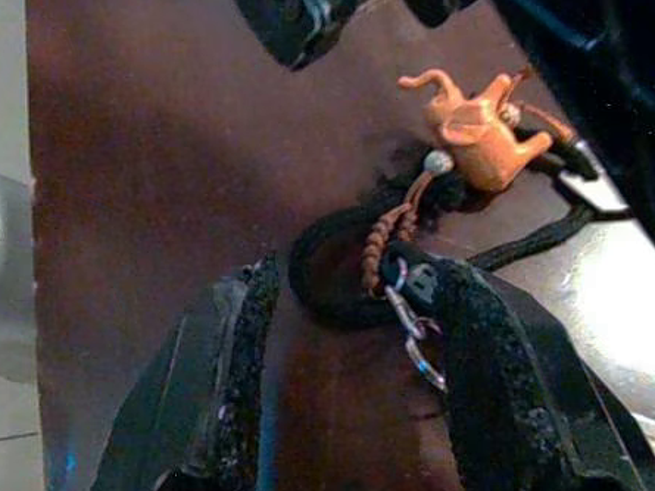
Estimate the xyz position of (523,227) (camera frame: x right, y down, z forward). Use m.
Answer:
(0.050, -0.005, 0.154)

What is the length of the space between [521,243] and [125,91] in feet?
0.418

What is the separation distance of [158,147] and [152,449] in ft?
0.401

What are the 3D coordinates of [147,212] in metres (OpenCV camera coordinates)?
(-0.051, -0.010, 0.167)

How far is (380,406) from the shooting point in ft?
0.456

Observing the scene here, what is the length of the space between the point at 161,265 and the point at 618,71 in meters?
0.125

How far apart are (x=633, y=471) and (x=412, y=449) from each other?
0.233ft

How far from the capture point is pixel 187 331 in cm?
8.6

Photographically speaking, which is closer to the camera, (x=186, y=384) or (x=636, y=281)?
(x=186, y=384)

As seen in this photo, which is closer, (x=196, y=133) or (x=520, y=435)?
(x=520, y=435)

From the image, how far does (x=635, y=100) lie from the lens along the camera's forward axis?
6.4 centimetres

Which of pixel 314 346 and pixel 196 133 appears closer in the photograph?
pixel 314 346

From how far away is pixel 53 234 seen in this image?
6.57 inches

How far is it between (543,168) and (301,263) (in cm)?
6.9

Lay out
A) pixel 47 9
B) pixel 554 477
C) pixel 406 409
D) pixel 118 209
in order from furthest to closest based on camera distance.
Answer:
pixel 47 9
pixel 118 209
pixel 406 409
pixel 554 477

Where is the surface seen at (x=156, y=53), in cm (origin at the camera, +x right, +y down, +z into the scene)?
(-5.6, -6.4, 18.9)

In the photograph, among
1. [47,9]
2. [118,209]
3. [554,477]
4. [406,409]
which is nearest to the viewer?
[554,477]

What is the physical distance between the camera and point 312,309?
0.147 m

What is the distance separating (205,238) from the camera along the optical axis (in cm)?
16.1

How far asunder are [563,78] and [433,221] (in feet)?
0.291

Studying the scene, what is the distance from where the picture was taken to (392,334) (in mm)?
144

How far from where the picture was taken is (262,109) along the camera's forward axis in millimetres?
176

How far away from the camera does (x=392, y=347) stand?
0.143 metres
